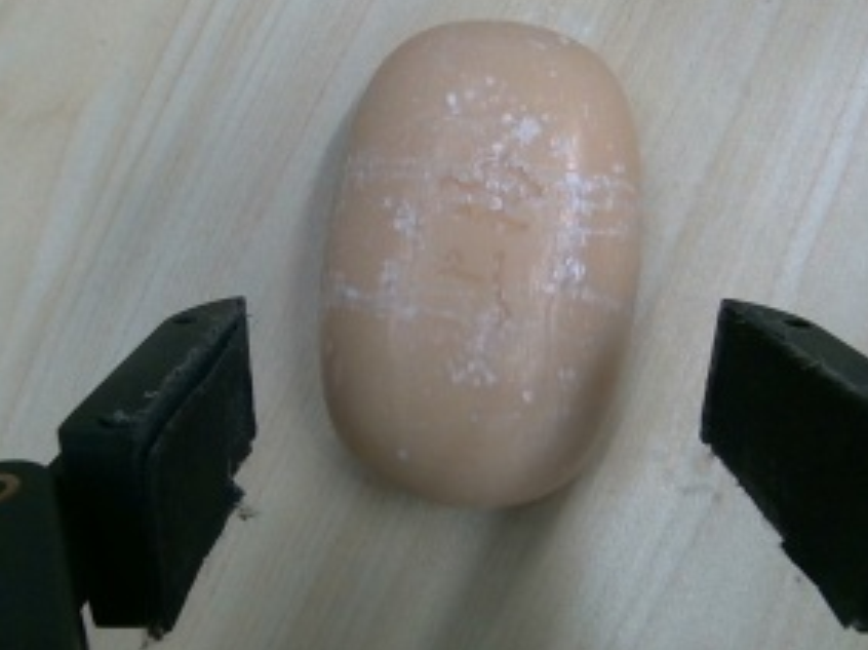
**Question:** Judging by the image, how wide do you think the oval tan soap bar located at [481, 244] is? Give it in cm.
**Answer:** Approx. 5.6 centimetres

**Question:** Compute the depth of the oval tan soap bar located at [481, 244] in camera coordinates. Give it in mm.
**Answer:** Approx. 116 millimetres

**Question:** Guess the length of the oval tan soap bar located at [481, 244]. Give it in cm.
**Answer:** Approx. 9.0 centimetres

